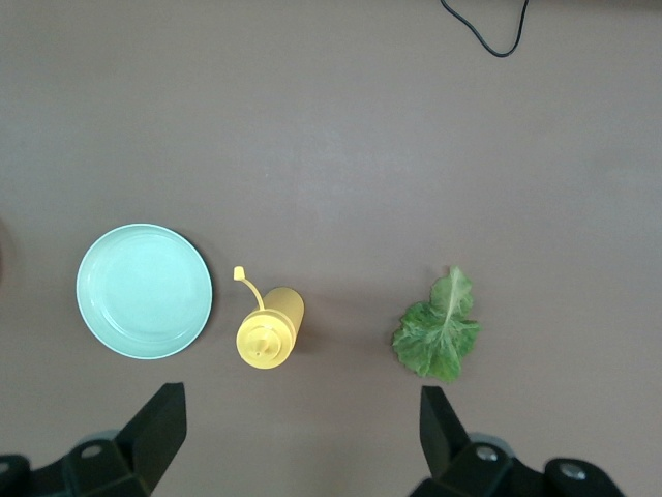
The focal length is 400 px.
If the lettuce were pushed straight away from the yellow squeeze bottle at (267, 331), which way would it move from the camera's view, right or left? right
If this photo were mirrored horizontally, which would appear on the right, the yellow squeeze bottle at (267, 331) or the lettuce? the yellow squeeze bottle
